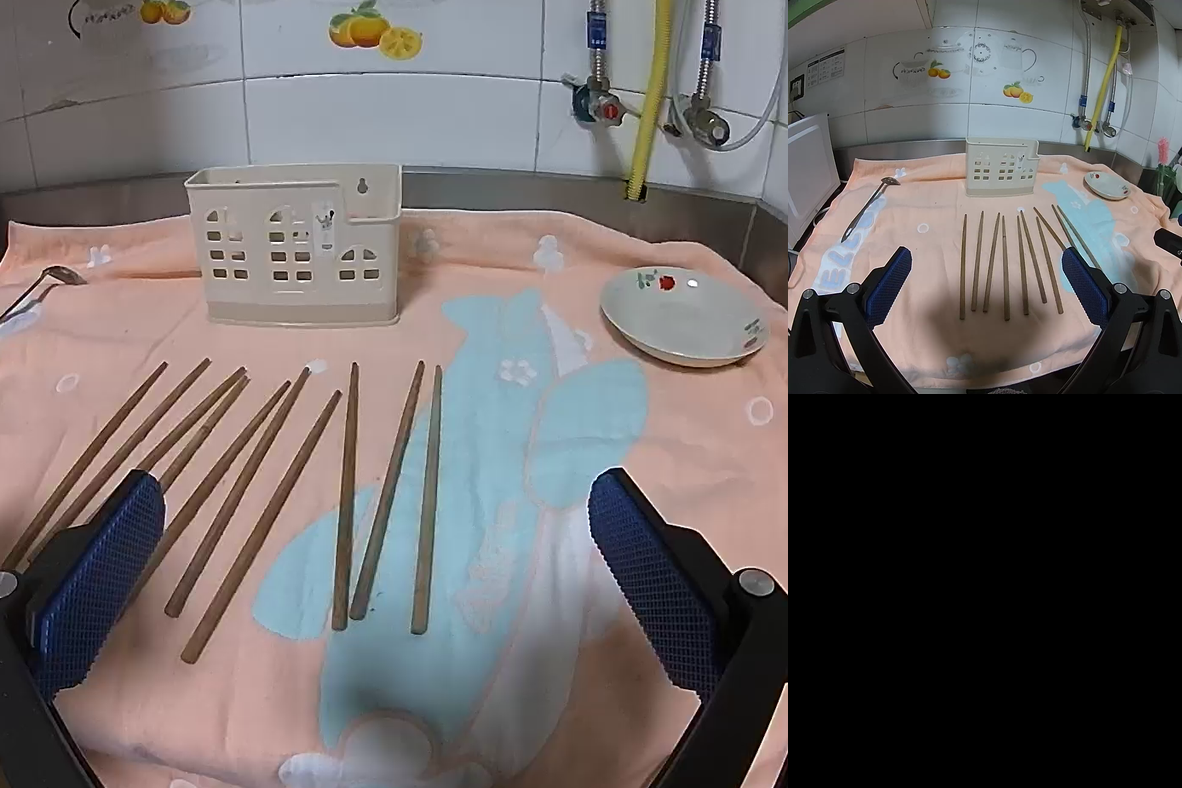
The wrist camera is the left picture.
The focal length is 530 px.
Estimate the real-world distance between the chopsticks at (348, 489) and the holder at (302, 251). Measure in m. Return JSON.
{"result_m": 0.224}
Would a 0.4 m slot accommodate the holder at (302, 251) widthwise? Return JSON.
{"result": true}
Which is the more faraway one, the chopsticks at (348, 489) or the holder at (302, 251)? Return JSON.
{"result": "holder"}
